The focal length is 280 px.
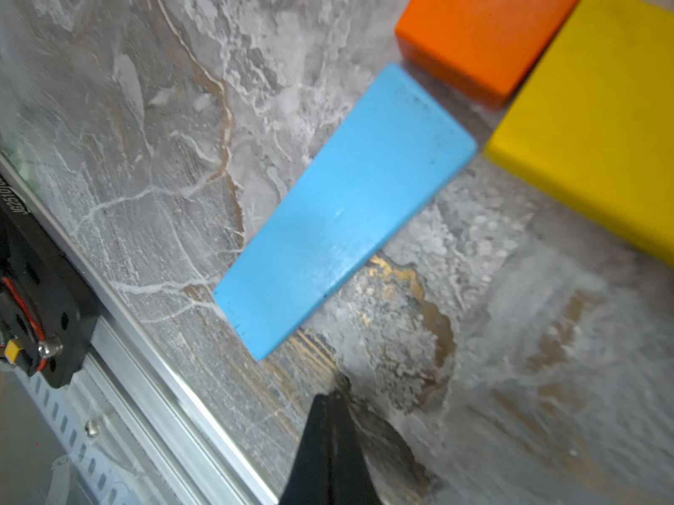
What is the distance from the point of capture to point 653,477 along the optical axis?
70 mm

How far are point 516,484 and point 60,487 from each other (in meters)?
0.29

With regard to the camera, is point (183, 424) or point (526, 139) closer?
point (526, 139)

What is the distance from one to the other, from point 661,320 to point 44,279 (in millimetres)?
240

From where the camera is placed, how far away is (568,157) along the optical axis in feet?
0.18

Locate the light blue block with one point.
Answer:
(345, 209)

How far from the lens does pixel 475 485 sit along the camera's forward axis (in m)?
0.09

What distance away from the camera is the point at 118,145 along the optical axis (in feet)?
0.41

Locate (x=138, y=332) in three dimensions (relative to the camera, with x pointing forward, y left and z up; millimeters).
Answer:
(138, 98, -37)

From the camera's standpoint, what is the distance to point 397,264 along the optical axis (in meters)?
0.09

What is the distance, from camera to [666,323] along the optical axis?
0.07m

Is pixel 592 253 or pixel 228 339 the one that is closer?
pixel 592 253

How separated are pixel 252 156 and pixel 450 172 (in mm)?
67

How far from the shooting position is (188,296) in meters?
0.12

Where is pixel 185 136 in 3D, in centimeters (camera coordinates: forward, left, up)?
(10.9, 5.9, 4.2)

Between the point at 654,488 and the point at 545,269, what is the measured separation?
54 millimetres

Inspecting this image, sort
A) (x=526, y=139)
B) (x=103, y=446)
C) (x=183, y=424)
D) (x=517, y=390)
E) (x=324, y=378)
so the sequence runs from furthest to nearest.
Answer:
1. (x=103, y=446)
2. (x=183, y=424)
3. (x=324, y=378)
4. (x=517, y=390)
5. (x=526, y=139)

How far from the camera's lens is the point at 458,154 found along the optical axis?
0.205 ft
